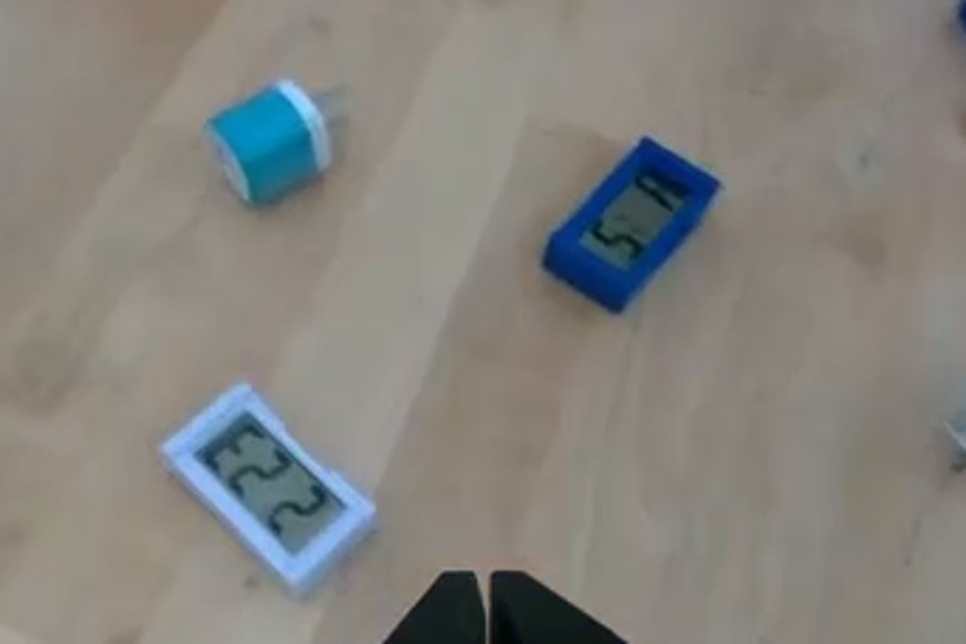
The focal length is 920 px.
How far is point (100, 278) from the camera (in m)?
0.325
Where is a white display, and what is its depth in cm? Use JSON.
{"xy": [283, 501], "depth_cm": 27.6}
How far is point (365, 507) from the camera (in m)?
0.275
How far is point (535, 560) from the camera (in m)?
0.280
